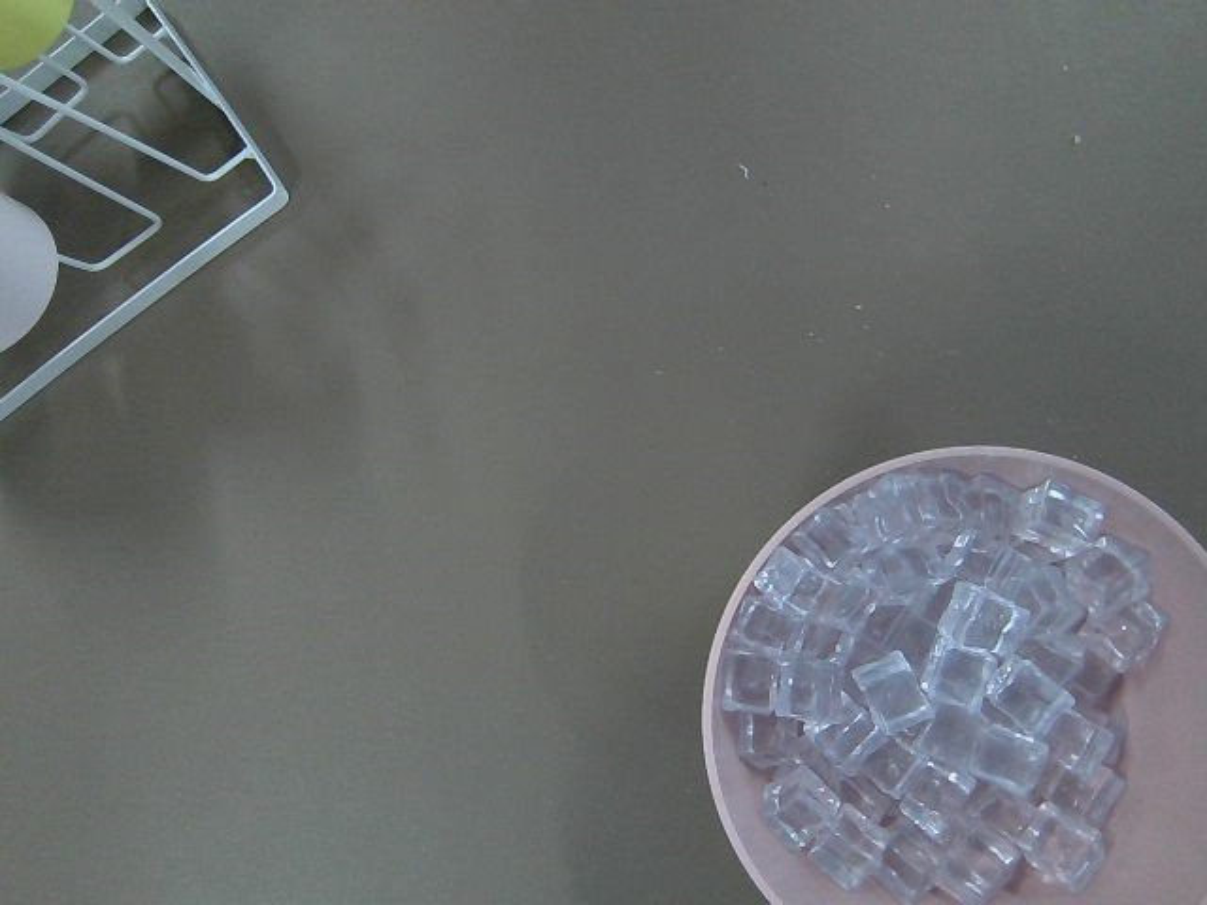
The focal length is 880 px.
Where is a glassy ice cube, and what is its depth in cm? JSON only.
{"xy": [887, 679], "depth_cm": 34.9}
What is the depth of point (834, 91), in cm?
41.9
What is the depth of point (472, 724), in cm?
42.0
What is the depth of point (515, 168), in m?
0.430
